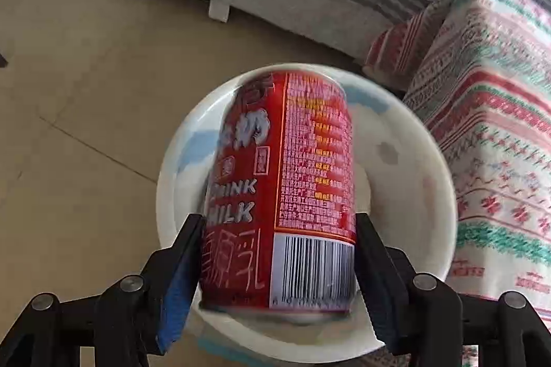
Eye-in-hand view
Operator: need width of the red milk-drink can at (279, 238)
I need it in cm. Answer in JSON.
Robot: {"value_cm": 4.3}
Operator: From where this photo was taken, how far away is the red milk-drink can at (279, 238)? I need it in cm. Answer in JSON.
Robot: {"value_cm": 7.8}
